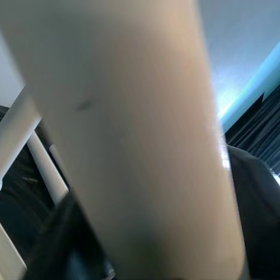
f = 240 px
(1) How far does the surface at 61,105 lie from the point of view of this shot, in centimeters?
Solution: 6.3 centimeters
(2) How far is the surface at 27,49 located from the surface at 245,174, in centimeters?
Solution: 6.7 centimeters
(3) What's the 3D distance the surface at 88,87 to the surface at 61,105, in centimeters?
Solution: 1.0 centimeters
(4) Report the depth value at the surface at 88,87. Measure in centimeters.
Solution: 5.9 centimeters
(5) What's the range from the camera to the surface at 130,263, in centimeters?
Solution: 5.9 centimeters
